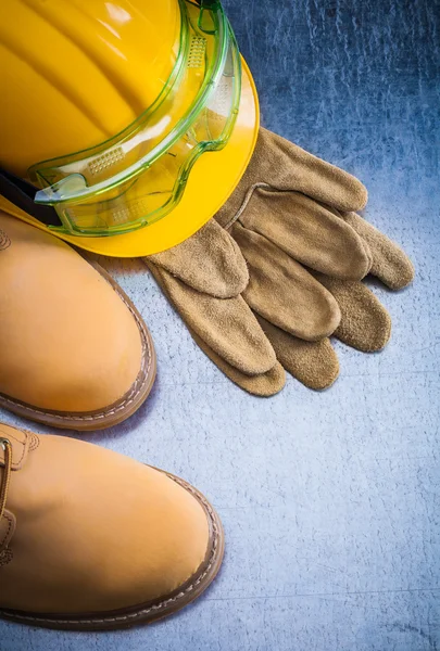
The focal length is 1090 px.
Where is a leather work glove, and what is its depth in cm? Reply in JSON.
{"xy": [283, 271], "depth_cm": 69.4}
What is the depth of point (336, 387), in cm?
69.0
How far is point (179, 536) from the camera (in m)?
0.64
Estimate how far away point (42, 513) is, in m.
0.60
